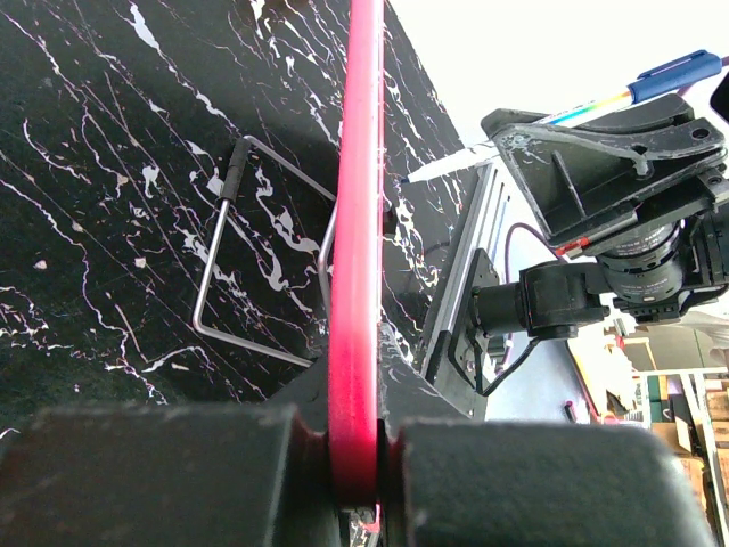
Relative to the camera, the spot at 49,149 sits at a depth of 228 mm.
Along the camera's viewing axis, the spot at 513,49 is 620 mm out.
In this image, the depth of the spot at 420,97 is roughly 593 mm.
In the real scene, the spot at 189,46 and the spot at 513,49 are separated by 480 mm, point to point.
